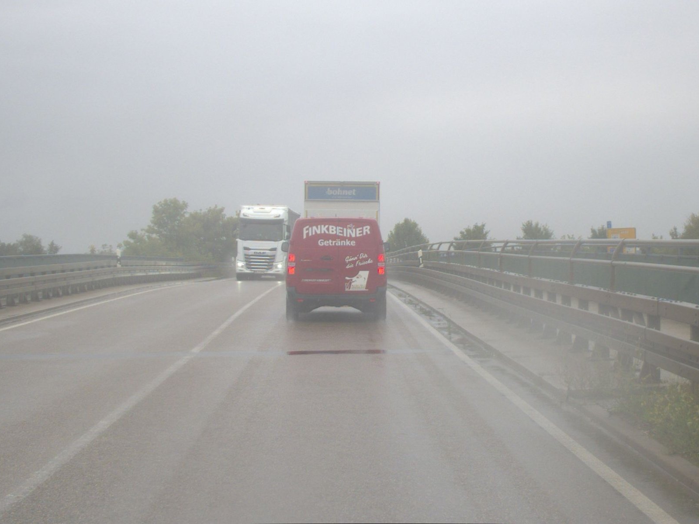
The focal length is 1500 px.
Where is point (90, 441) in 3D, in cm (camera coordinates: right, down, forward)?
(-190, 131, 1103)

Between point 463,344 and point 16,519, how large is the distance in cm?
1348

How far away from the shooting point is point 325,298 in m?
26.4

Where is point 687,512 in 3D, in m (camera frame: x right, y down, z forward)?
(1.88, 1.38, 8.29)

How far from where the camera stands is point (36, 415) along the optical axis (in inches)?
501

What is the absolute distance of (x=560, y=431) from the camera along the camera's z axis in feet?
38.2

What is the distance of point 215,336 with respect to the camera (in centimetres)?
2259

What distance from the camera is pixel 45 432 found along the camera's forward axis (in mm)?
11749

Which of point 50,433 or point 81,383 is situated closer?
point 50,433

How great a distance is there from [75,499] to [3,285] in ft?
68.3

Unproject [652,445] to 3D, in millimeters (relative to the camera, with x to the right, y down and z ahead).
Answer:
(2151, 1290, 10593)

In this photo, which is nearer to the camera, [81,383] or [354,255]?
[81,383]

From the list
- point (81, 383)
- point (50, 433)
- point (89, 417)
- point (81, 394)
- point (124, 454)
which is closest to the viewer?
point (124, 454)

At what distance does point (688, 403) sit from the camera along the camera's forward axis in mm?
11798

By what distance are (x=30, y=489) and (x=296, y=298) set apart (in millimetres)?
17444

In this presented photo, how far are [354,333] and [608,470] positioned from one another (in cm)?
1687

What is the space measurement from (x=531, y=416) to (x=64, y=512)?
18.1ft

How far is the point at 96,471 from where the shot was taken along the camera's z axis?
9627 mm

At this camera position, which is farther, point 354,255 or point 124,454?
point 354,255

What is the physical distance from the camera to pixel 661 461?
999cm

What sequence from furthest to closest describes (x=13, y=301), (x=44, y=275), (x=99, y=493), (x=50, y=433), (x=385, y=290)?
(x=44, y=275) > (x=13, y=301) > (x=385, y=290) > (x=50, y=433) > (x=99, y=493)

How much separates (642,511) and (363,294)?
59.4 ft

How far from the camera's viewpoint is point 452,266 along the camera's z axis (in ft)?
139
